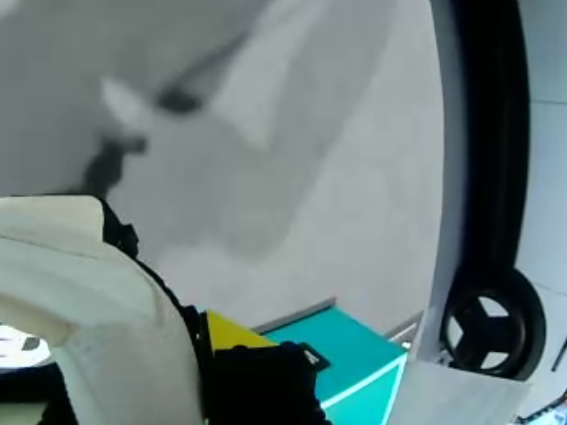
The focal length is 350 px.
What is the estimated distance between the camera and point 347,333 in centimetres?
41.3

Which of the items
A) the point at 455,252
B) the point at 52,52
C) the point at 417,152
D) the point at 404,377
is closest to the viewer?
the point at 52,52

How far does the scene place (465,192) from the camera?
2.118 metres

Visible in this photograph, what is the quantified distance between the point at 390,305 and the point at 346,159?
28.1 centimetres

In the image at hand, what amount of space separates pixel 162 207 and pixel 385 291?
390 mm

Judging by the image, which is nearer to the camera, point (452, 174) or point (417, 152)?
point (417, 152)

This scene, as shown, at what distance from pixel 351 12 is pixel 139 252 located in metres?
0.384

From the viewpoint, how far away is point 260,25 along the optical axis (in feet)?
1.087

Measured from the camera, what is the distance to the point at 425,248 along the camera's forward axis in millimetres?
593

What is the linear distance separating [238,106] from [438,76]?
0.391 m

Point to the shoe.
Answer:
(113, 338)

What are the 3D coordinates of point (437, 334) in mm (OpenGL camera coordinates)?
(1240, -941, -2432)

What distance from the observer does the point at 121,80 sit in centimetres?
26.8

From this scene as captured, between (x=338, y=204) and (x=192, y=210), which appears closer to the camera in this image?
(x=192, y=210)

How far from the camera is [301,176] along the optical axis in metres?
0.399

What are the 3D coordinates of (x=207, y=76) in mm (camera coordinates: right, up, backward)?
(-69, 130, -312)

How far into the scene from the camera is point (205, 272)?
358 millimetres

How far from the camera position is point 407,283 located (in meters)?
0.582
